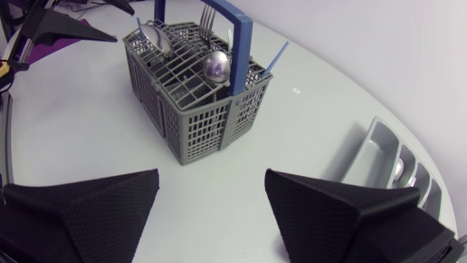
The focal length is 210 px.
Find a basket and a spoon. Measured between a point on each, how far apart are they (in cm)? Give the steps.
Basket: pixel (200, 91), depth ≈ 22.2 cm
Spoon: pixel (216, 62), depth ≈ 20.5 cm
Offset across the image ≈ 3.3 cm
Depth offset = 22.2 − 20.5 = 1.7 cm
Total distance = √(offset across the image² + depth offset²) = √(3.3² + 1.7²) = 3.7 cm
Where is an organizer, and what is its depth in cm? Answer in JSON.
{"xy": [385, 164], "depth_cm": 31.2}
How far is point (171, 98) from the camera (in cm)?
22.2
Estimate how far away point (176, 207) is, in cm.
25.7
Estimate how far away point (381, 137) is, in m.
0.352
